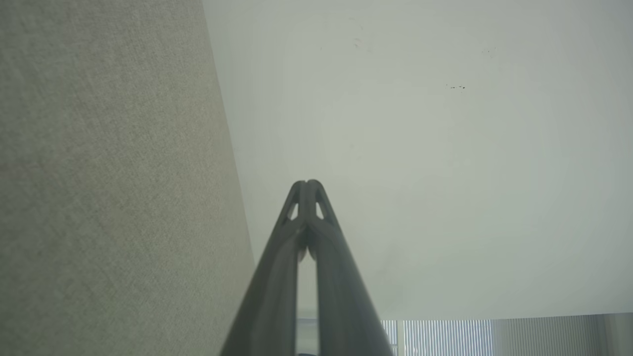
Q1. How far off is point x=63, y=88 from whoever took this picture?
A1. 13.0 centimeters

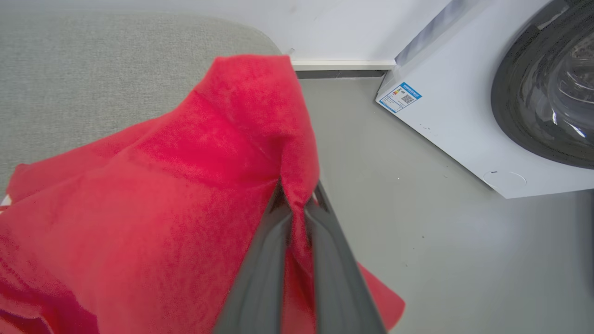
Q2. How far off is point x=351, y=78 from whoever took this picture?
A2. 76.4 centimeters

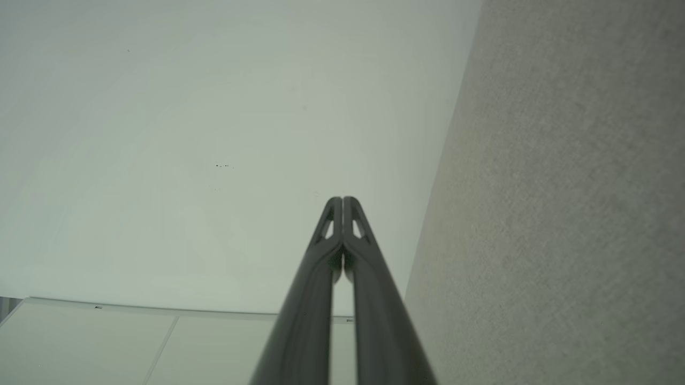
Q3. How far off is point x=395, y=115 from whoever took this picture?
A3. 59.9 centimeters

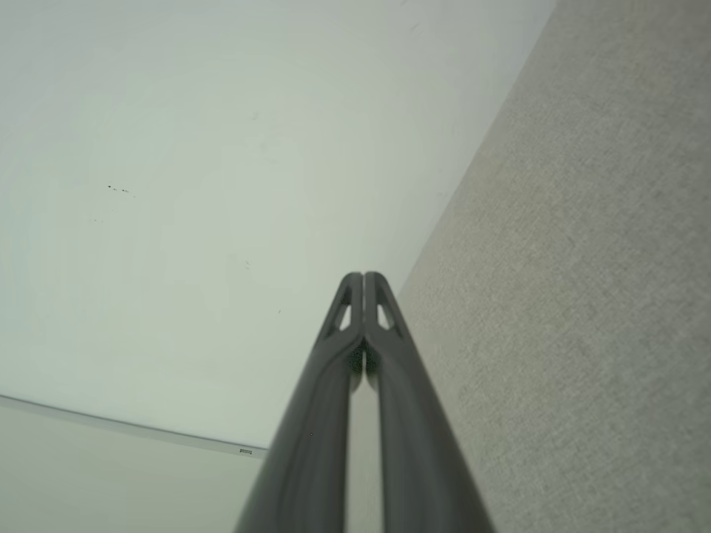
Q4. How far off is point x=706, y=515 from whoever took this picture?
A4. 11.5 centimeters

